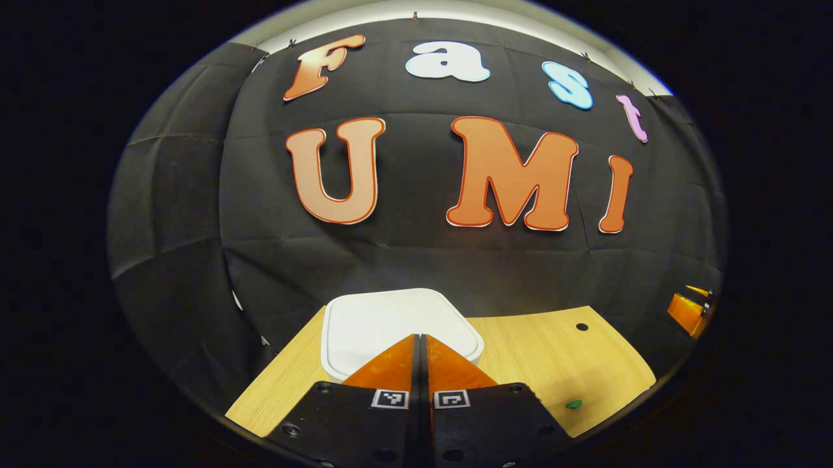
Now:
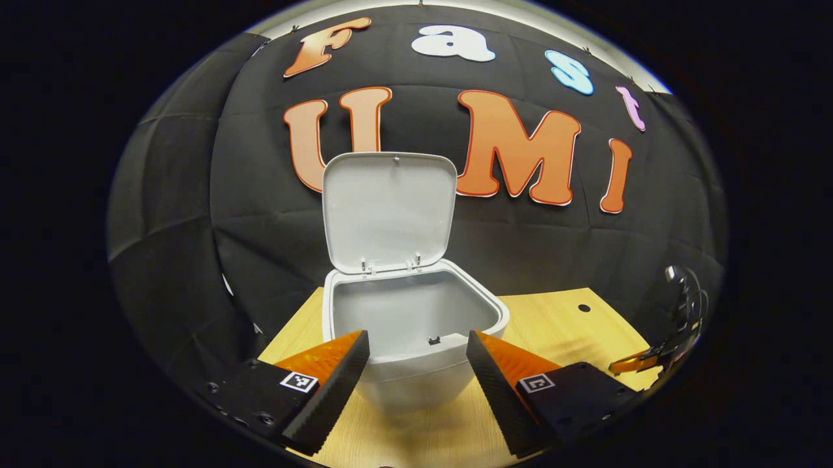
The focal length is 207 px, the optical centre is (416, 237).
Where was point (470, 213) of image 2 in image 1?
[466, 242]
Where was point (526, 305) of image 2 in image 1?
[523, 325]
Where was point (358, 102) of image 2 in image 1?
[354, 134]
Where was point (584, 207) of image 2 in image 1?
[581, 229]
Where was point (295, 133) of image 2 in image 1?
[297, 162]
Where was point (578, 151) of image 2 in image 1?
[576, 173]
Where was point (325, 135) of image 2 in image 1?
[325, 165]
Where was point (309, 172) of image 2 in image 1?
[312, 201]
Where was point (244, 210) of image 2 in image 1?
[252, 234]
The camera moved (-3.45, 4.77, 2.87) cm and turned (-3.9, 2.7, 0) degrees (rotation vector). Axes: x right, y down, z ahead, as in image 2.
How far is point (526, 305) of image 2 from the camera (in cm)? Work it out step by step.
Match in image 1: (523, 325)
Lens distortion: too large to triangulate
Estimated depth ≈ 64.4 cm
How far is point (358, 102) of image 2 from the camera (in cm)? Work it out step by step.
Match in image 1: (354, 134)
Lens distortion: too large to triangulate
Estimated depth ≈ 37.7 cm
